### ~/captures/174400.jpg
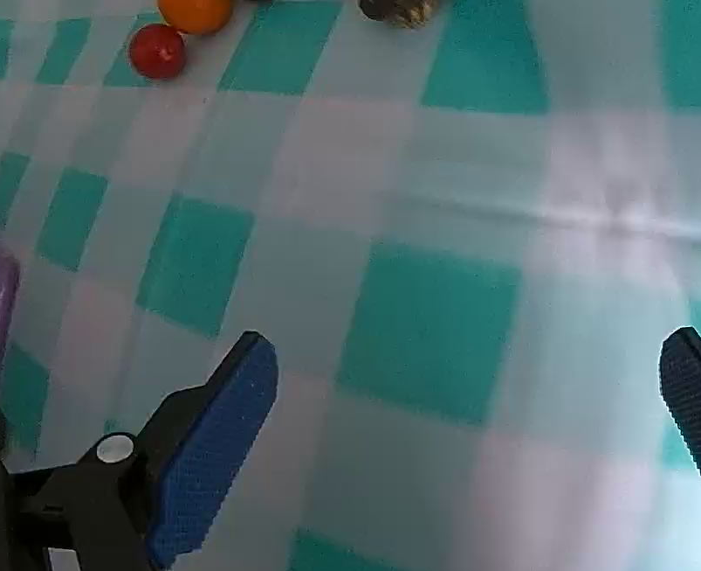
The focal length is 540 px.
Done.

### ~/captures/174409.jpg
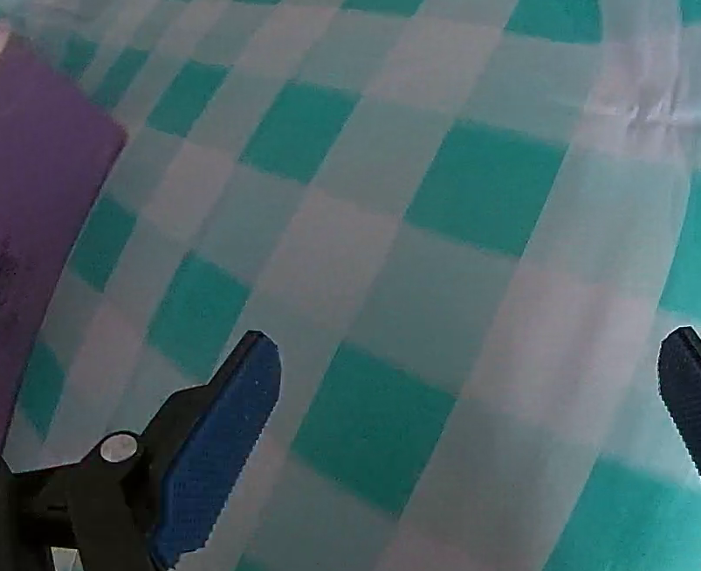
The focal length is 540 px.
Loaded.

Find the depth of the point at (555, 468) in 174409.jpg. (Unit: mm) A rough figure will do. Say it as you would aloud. One hundred seventy-six millimetres.
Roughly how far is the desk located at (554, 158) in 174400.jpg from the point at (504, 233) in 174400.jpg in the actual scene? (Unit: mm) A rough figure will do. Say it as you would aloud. Thirty-two millimetres.
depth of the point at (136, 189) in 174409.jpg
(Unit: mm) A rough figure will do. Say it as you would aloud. Three hundred thirty-six millimetres.
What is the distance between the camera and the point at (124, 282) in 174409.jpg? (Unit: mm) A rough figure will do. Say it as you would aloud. Three hundred twelve millimetres.
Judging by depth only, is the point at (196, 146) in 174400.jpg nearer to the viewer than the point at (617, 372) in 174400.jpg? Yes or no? No.
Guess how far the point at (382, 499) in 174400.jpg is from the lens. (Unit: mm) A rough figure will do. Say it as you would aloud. One hundred seventy-nine millimetres.
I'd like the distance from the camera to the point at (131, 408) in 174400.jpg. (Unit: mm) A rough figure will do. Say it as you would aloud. Two hundred thirty-six millimetres.
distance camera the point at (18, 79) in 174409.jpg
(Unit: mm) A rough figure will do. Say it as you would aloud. Two hundred seventy-six millimetres.
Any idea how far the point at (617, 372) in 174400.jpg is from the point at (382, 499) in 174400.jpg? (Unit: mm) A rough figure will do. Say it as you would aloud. Ninety millimetres.
